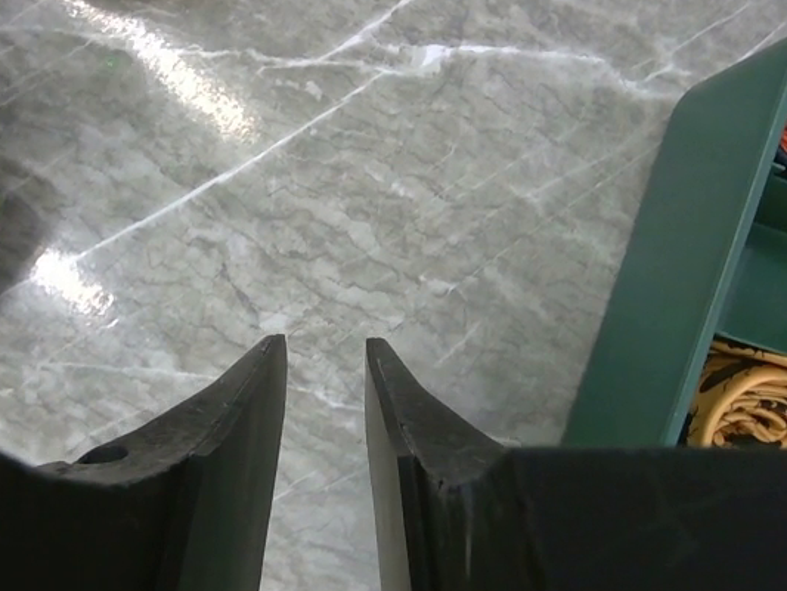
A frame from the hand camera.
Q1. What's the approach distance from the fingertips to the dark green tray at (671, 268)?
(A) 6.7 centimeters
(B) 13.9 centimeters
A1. A

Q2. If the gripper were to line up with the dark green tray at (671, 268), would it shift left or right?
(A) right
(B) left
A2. A

